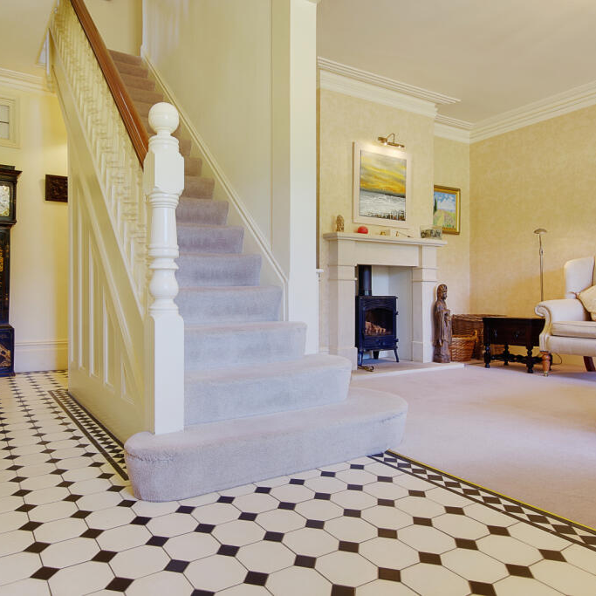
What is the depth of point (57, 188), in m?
4.696
